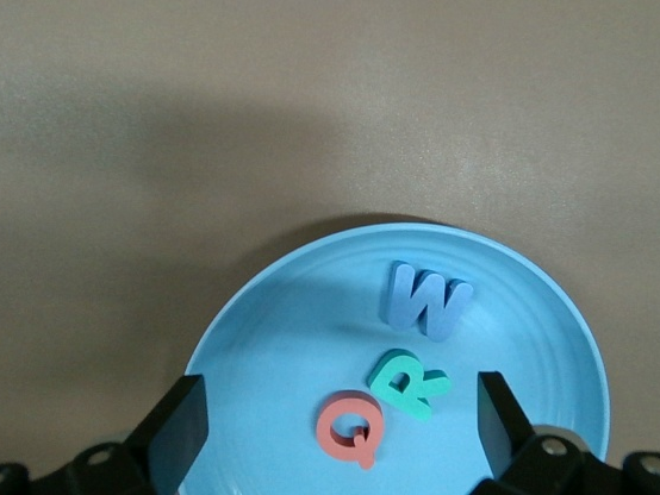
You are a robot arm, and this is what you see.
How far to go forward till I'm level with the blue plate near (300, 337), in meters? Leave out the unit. 0.050
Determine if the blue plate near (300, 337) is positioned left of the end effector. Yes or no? Yes
